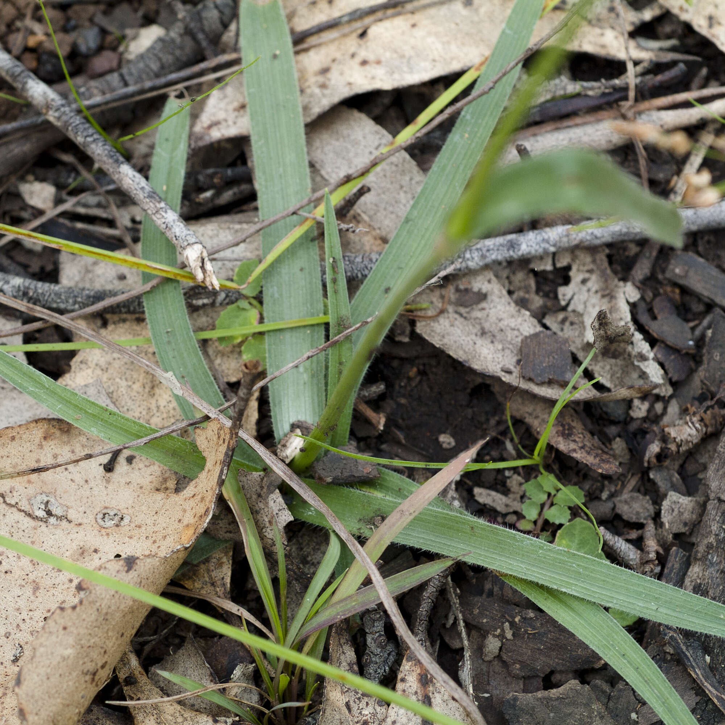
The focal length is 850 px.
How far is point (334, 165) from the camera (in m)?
0.233
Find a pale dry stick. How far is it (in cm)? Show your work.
Pixel: (397, 147)
Opposite edges: (208, 251), (574, 11)
Apparent size = sqrt((574 - 208)**2 + (251 - 11)**2) = 438 px
True size ~ 10.6 cm
Depth = focal length * true size / apparent size = 850 * 10.6 / 438 = 20.6 cm
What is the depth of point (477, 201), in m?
0.111
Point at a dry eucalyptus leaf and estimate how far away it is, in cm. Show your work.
Pixel: (561, 428)
Opposite edges: (493, 382), (619, 472)
Apparent size = sqrt((619 - 493)**2 + (472 - 382)**2) = 155 px
True size ~ 3.7 cm
Depth = focal length * true size / apparent size = 850 * 3.7 / 155 = 20.3 cm
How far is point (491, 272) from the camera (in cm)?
22.3
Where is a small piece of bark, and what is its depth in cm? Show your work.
Pixel: (546, 358)
Opposite edges: (525, 337), (568, 380)
Apparent size = sqrt((568 - 525)**2 + (380 - 337)**2) = 61 px
True size ~ 1.5 cm
Depth = focal length * true size / apparent size = 850 * 1.5 / 61 = 20.9 cm
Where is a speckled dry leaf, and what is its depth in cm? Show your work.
Pixel: (585, 308)
Opposite edges: (565, 251), (658, 393)
Apparent size = sqrt((658 - 565)**2 + (393 - 251)**2) = 170 px
True size ~ 4.4 cm
Depth = focal length * true size / apparent size = 850 * 4.4 / 170 = 22.0 cm
